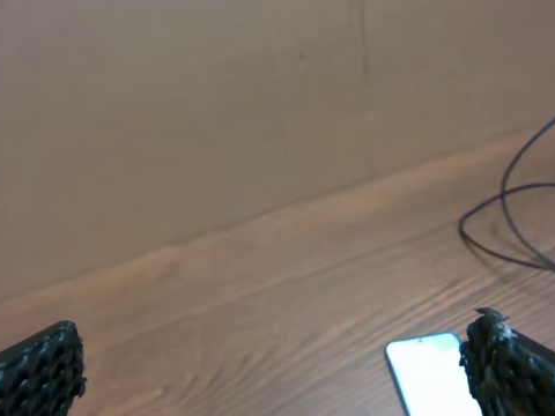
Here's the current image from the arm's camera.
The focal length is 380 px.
**Would you say the point at (182, 298) sits under 72 centimeters away from the camera? Answer yes or no.**
Yes.

**how much behind the point at (59, 364) is the point at (412, 235)
(in centimetres) Just the number.**
46.1

**What is the distance between the camera and the point at (249, 125)? (in centimetres) Just the number.**
55.5

**Estimate the camera's range to the point at (67, 378). (in centimetres) Just the number.**
8.3

**What distance is the point at (235, 176) from the camera at? (in centimetres) Just the number.**
59.2

**How far back from the lens is the point at (438, 218)? (in centimetres) Just the number.**
55.7

**How far are the point at (438, 218) and the point at (182, 298) from each other? (in centimetres) Just the number.**
38.8

